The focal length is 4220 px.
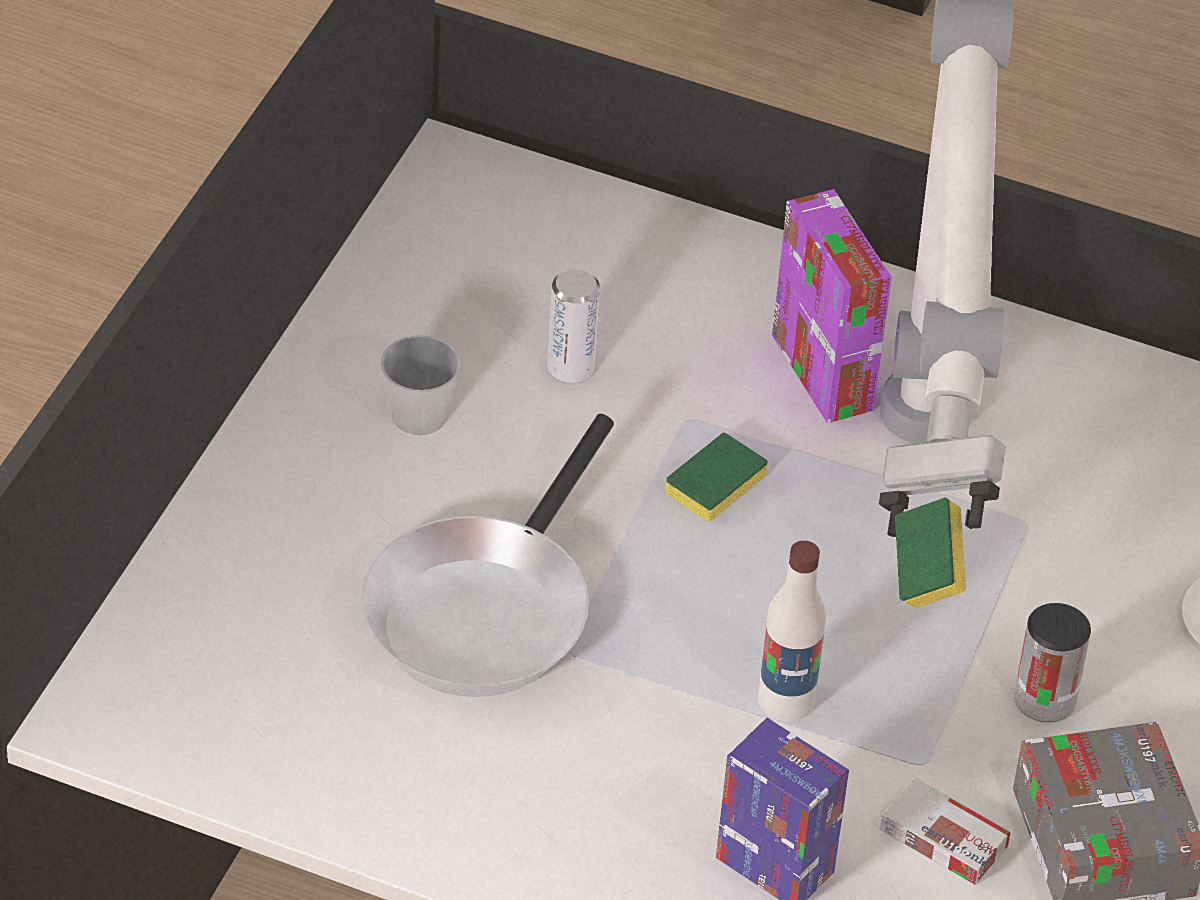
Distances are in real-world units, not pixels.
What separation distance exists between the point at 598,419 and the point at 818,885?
624 mm

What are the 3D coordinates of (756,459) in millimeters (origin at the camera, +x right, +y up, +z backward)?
(172, -10, -4632)

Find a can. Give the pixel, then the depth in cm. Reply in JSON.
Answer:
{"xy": [573, 326], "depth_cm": 466.5}

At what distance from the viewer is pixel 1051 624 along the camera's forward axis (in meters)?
4.36

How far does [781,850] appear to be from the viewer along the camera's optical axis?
4.19 meters

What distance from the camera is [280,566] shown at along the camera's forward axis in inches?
178.10

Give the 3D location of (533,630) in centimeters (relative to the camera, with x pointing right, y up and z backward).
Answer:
(-7.0, -19.1, -447.3)

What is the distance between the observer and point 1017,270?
487.5 cm

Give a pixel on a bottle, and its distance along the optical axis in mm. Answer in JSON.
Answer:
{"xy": [793, 639], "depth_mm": 4314}

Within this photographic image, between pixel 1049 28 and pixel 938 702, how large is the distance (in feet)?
7.21

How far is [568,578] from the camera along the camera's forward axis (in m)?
4.49

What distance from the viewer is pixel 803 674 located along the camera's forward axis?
14.291 ft

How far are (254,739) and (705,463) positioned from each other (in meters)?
0.61

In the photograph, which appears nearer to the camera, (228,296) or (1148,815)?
(1148,815)

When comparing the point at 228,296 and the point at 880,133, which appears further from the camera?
the point at 880,133

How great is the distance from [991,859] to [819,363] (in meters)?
0.67

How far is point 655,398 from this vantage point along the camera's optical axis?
4.73m

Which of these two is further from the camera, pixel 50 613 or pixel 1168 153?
pixel 1168 153

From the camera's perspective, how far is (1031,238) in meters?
4.83
